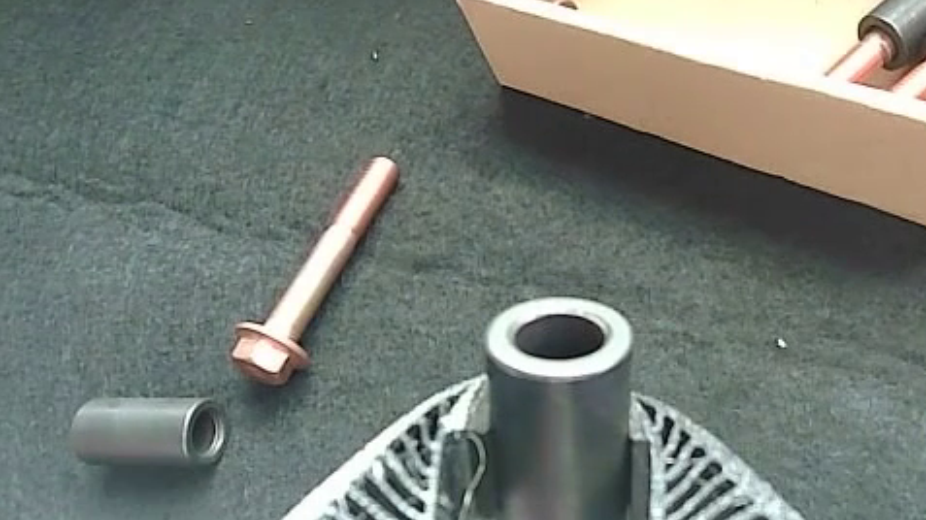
Prompt: I'm curious how wide the loose sleeve is.
Response: 18 mm

Prompt: How long is the loose sleeve, measured along its longest visible side?
Response: 42 mm

Prompt: Distance between the loose bolt located at (321, 276) and the box located at (721, 76) please
Response: 126 mm

Prompt: For this image, determine the depth of the loose sleeve.
Response: 233 mm

